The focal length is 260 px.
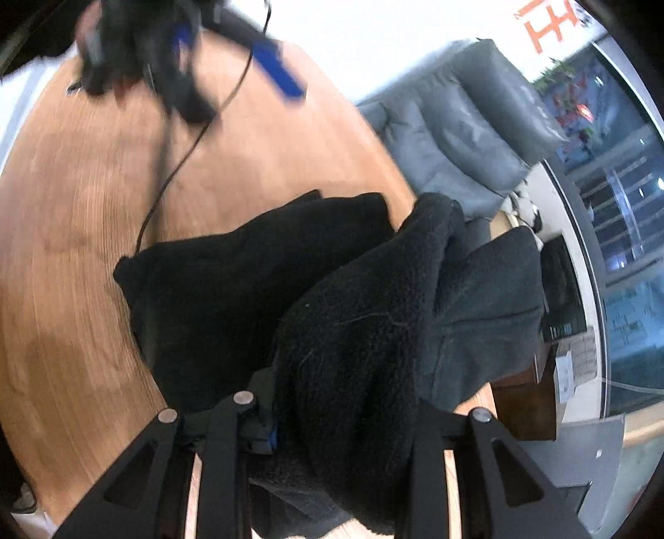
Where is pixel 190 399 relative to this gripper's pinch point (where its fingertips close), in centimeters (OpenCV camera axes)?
(-10.6, 5.4, 3.4)

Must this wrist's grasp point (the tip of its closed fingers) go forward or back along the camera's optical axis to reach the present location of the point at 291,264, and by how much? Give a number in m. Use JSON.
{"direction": "forward", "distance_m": 0.116}

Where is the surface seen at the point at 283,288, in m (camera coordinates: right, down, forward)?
(-0.039, 0.004, 0.233)

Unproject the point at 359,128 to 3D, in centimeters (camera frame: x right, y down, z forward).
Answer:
(6.3, -28.8, 40.8)

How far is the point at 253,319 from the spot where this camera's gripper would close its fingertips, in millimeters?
107

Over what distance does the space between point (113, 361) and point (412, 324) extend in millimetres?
230

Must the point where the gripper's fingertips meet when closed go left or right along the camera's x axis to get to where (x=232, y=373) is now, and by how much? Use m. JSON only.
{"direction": "left", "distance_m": 0.077}

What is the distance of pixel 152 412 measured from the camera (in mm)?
157

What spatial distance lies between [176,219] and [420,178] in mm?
890

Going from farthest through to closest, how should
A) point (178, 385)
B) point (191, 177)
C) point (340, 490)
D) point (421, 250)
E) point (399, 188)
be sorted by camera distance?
point (399, 188)
point (191, 177)
point (178, 385)
point (421, 250)
point (340, 490)

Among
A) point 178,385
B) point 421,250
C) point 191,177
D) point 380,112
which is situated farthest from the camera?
point 380,112

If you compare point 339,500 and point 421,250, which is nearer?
point 339,500

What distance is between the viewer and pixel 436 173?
0.839 meters

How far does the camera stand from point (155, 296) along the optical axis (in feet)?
0.580

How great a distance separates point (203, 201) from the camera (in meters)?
0.239

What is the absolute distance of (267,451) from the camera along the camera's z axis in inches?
2.74

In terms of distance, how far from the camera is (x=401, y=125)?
764 mm

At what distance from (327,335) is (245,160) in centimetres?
27.3

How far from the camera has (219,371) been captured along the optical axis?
0.185 meters

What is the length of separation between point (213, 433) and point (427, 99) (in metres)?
1.021

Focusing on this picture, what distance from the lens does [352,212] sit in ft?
0.974

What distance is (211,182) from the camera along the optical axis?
0.249m

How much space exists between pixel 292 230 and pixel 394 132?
0.775 m

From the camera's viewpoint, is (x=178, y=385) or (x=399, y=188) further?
(x=399, y=188)

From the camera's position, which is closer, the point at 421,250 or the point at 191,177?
the point at 421,250

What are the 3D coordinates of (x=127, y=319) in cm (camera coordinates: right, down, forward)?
(-17.3, 3.1, 17.2)

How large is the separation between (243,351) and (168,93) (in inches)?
8.34
